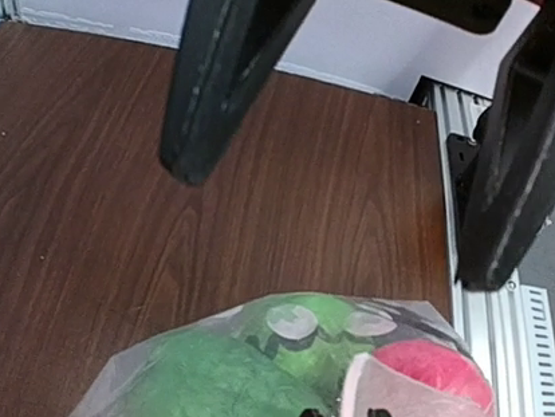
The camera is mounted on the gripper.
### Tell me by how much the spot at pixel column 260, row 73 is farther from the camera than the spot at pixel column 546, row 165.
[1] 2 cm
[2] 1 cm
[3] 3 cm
[3] 3 cm

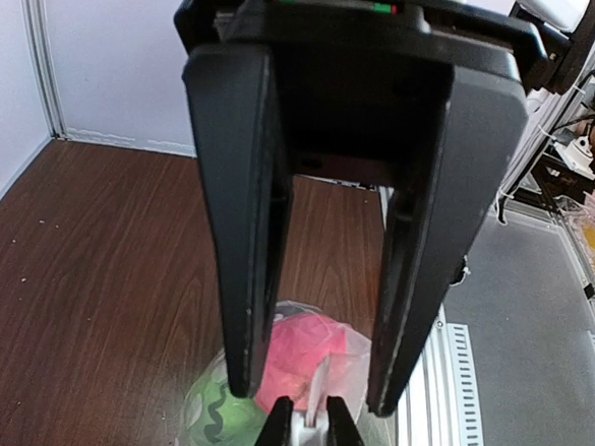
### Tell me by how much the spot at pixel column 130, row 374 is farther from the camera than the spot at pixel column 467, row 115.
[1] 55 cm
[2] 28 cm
[2] 28 cm

